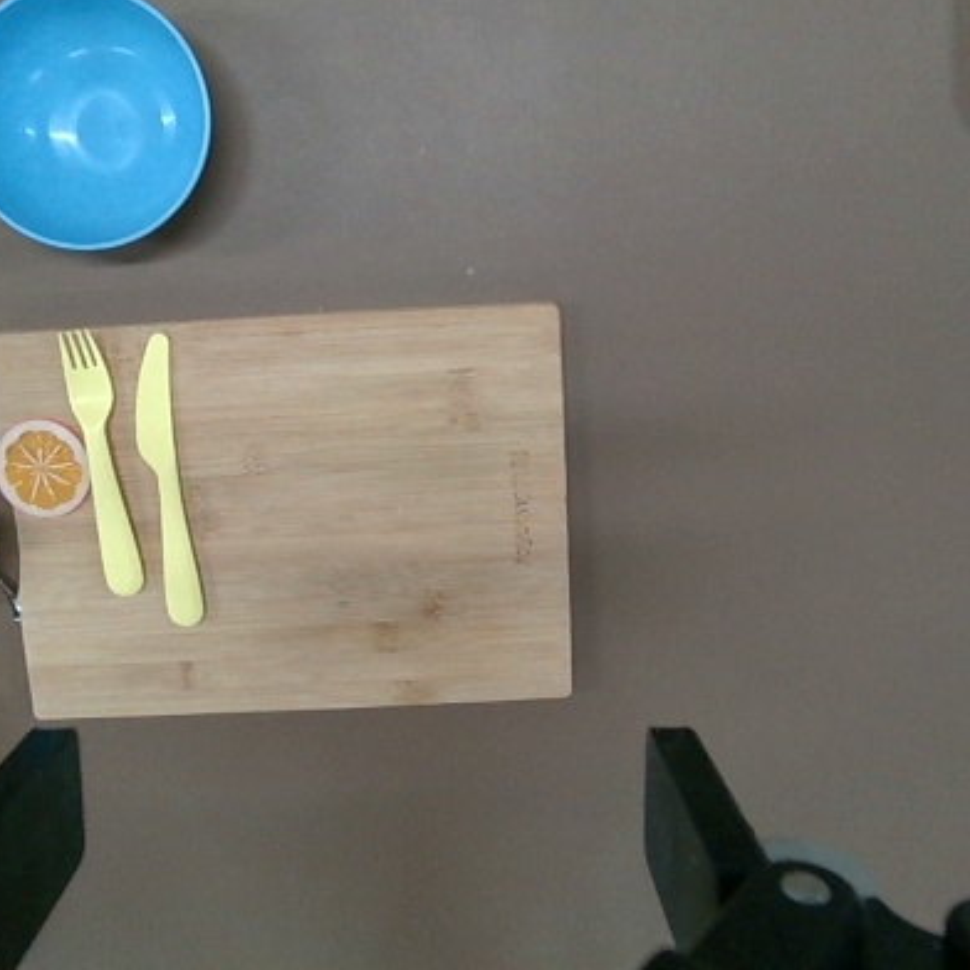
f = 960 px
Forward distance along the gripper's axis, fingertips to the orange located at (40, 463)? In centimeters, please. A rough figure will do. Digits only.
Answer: 39
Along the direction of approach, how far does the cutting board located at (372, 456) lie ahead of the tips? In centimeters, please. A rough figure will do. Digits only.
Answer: 39
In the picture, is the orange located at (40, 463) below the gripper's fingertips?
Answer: no
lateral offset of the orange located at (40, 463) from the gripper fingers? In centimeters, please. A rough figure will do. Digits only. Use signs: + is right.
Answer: -21
